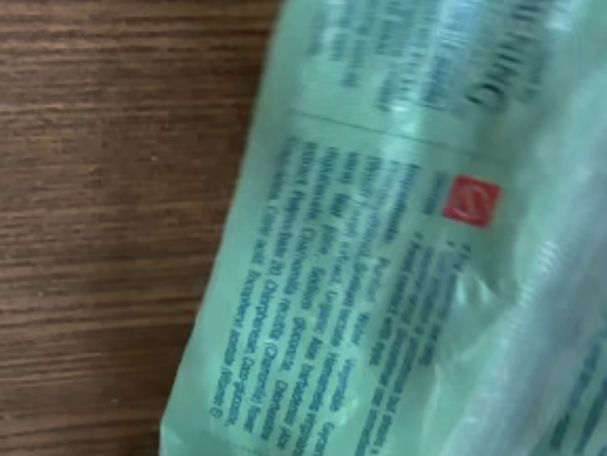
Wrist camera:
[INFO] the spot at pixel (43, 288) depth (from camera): 0.097 metres.
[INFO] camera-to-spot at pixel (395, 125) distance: 0.101 metres.
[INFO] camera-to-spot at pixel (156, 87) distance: 0.098 metres.
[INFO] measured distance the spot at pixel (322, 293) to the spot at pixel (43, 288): 0.042 metres.
